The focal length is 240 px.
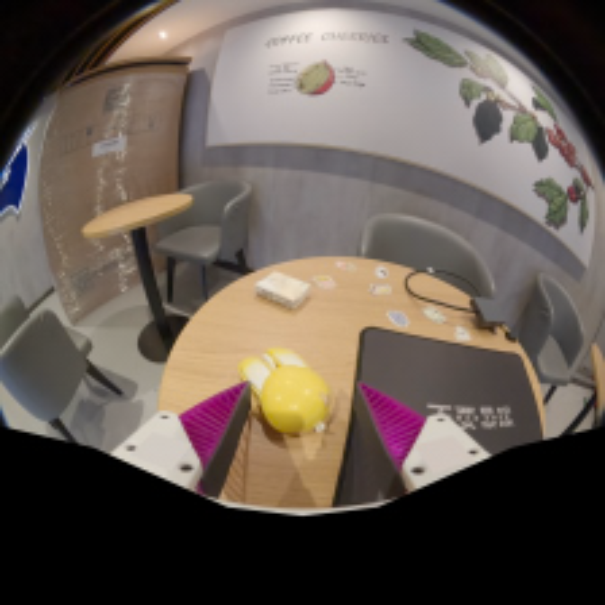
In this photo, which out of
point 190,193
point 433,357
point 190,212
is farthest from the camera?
point 190,212

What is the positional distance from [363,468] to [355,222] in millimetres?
1341

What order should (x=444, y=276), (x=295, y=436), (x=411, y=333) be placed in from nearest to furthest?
(x=295, y=436) → (x=411, y=333) → (x=444, y=276)

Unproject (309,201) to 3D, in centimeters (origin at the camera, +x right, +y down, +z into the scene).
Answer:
(3.9, -61.4, 135.8)

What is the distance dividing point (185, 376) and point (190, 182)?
6.385 feet

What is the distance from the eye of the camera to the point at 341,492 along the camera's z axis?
0.134m

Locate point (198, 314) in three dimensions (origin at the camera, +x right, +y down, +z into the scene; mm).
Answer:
(-140, 17, 296)

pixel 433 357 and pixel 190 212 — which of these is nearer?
pixel 433 357

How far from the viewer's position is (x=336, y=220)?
4.462 ft

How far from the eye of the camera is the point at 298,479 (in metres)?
0.145

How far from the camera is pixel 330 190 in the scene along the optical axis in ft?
4.155

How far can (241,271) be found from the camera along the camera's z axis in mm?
1713

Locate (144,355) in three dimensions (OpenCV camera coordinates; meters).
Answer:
(-0.915, 0.309, 1.114)

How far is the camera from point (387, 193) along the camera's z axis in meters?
1.145

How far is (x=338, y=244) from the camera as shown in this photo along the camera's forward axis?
1.439 m

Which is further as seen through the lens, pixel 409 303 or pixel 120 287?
pixel 120 287

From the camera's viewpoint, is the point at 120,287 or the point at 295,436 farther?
the point at 120,287

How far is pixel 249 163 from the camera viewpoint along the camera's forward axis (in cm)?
135.5

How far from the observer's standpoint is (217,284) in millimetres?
1743

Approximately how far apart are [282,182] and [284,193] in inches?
2.91

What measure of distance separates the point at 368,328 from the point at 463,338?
159 mm

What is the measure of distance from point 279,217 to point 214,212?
1.655 feet

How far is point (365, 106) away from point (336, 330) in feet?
4.096
